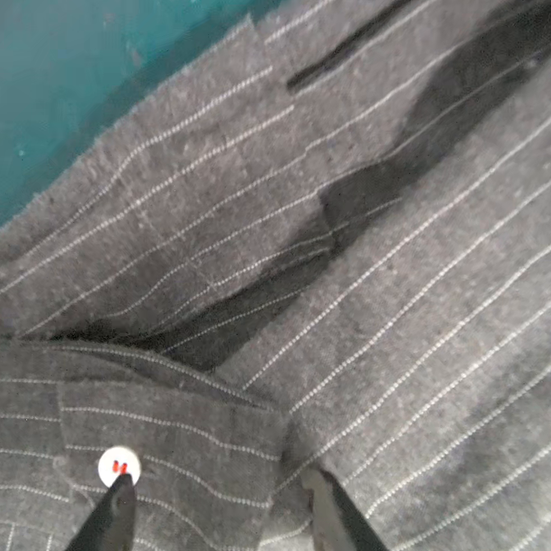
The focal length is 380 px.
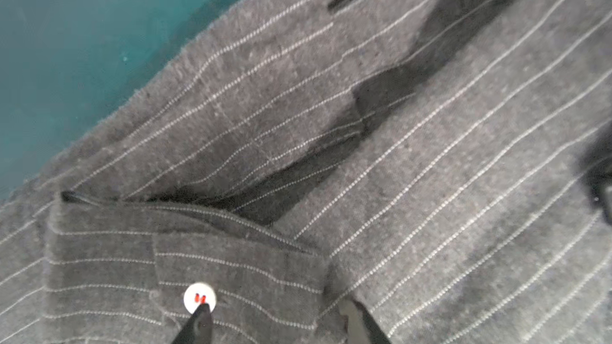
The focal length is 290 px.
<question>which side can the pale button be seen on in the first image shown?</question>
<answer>left</answer>
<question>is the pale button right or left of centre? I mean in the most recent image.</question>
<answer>left</answer>
